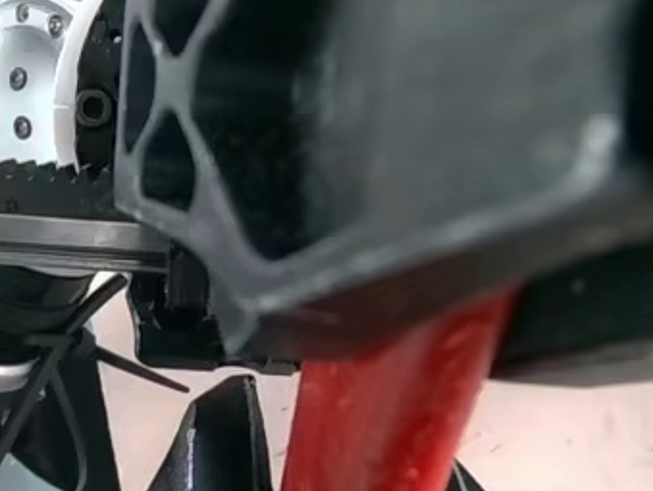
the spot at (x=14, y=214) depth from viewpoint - 11 cm.
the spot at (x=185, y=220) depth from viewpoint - 6 cm.
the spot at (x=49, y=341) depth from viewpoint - 23 cm.
